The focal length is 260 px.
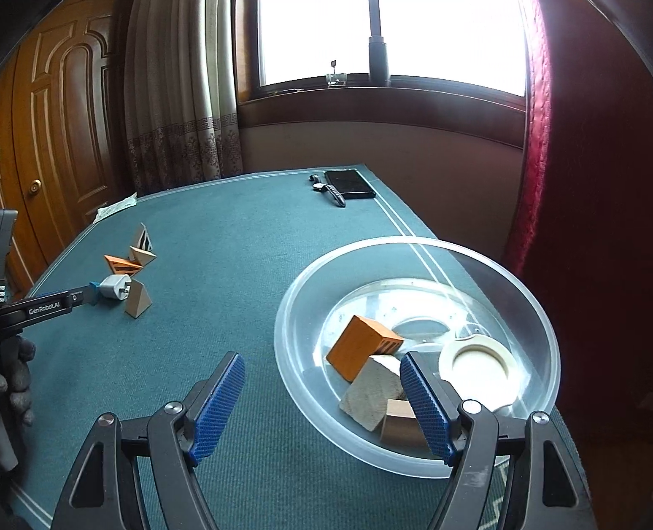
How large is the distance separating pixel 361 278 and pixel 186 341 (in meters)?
0.177

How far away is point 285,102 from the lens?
0.777m

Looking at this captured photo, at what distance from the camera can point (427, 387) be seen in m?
0.082

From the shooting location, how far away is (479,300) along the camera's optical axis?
22.9cm

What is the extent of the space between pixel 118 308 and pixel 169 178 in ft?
3.199

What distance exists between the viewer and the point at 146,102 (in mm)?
773

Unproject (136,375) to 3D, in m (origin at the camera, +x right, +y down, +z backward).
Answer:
(-0.164, 0.092, -0.164)

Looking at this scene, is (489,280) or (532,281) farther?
(532,281)

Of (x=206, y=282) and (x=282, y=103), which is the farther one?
(x=282, y=103)

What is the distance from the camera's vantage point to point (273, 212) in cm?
41.1

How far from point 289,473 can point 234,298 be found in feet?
0.568

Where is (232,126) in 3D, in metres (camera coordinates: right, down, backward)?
(-0.369, -0.560, -0.885)

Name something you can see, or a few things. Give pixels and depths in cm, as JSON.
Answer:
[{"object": "bowl", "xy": [534, 310], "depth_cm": 17.1}]

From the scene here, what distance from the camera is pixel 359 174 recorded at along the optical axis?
21.75 inches

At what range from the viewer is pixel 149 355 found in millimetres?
183

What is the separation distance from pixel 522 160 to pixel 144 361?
2.504 feet

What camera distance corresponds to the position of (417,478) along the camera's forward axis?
4.18 inches

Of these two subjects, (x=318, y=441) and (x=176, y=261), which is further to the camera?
(x=176, y=261)
